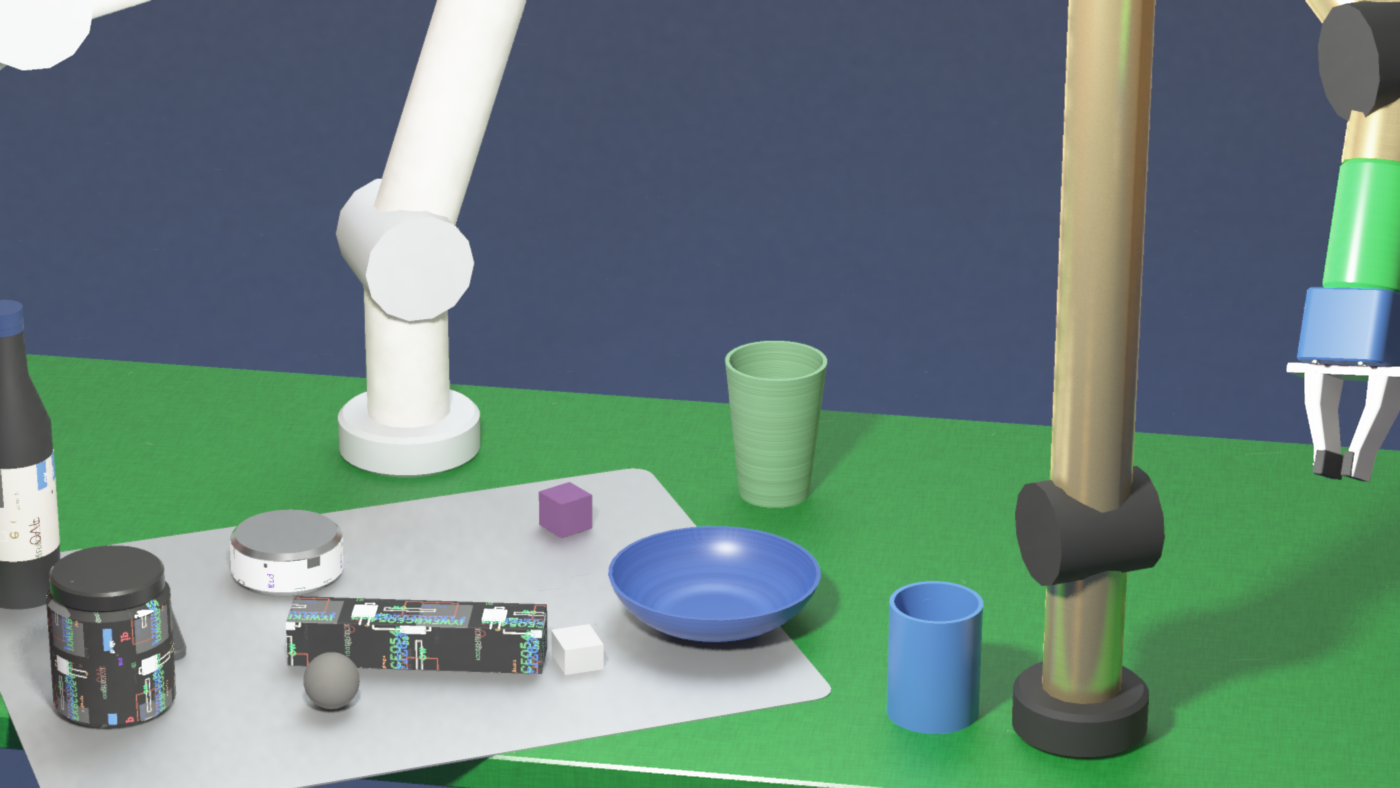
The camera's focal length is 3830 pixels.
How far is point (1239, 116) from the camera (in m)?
6.311
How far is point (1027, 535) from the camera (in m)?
2.639
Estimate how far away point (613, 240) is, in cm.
578.3
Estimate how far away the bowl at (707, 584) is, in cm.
284.5
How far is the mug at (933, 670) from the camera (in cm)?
273.9
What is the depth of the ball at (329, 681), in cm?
271.6
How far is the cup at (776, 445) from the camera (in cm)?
306.9
